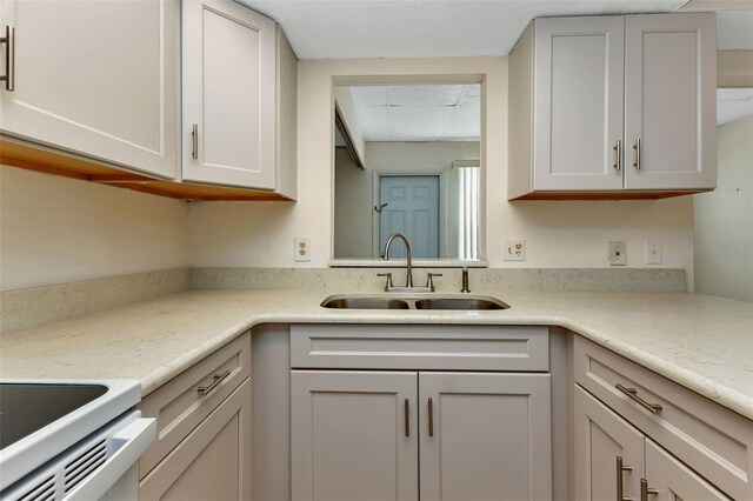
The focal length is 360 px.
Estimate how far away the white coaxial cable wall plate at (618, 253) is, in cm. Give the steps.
Opposite edges: (617, 241), (617, 266)
Real size: about 12.4 cm
Apparent size = 266 - 241 = 25 px
Distance from the camera = focal length * real size / apparent size = 360 * 12.4 / 25 = 178.6 cm
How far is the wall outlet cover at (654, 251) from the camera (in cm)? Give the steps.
Opposite edges: (654, 240), (654, 264)
Real size: about 11.9 cm
Apparent size = 264 - 240 = 24 px
Distance from the camera = focal length * real size / apparent size = 360 * 11.9 / 24 = 178.5 cm
